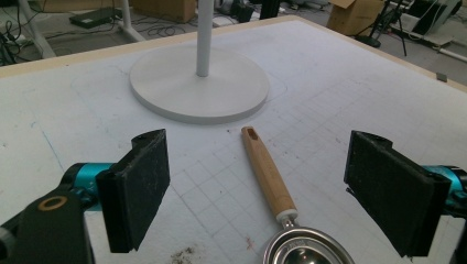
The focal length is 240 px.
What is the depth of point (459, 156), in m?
0.33
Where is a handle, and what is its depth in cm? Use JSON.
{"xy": [281, 205], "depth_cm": 21.0}
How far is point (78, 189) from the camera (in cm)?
7.1
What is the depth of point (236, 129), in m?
0.30
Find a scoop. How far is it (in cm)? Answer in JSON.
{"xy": [301, 244], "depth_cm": 19.6}
